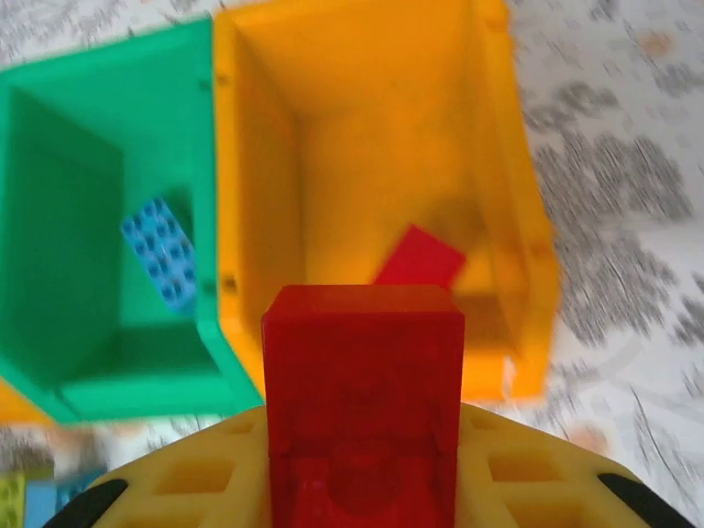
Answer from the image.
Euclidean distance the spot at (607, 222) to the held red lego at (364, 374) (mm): 196
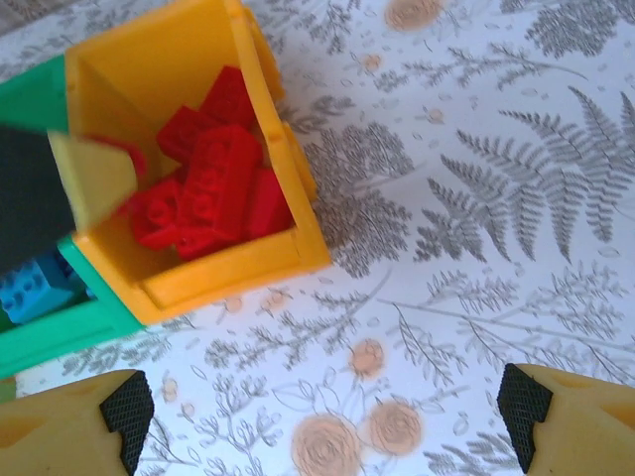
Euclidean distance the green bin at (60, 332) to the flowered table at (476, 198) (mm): 267
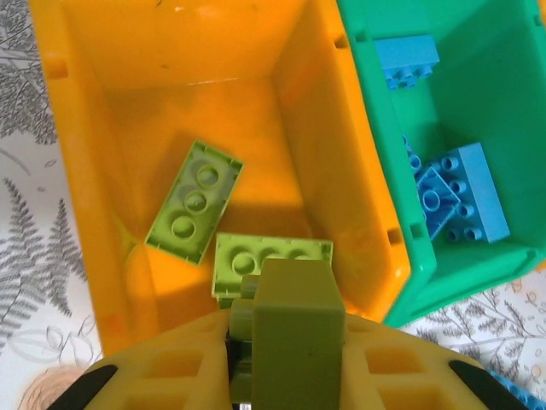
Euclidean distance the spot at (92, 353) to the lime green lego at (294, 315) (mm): 159
